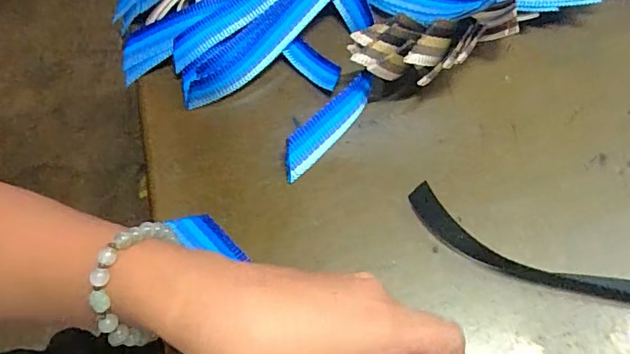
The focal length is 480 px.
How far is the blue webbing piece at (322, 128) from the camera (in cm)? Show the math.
Edge pixels: (285, 166), (370, 81)
Actual span ≈ 8.1 cm
Apparent span = √((370 - 285)² + (166 - 81)²) = 120 px
Depth = focal length · actual span / apparent span = 480 · 8.1 / 120 = 32.4 cm
